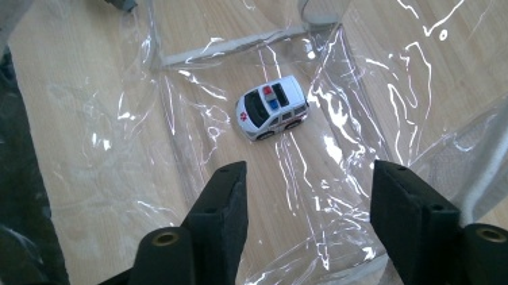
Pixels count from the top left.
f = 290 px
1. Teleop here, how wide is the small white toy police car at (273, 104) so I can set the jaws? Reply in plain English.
The small white toy police car at (273, 104): about 58 mm.
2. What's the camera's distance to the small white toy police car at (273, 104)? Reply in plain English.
Somewhere near 239 mm.
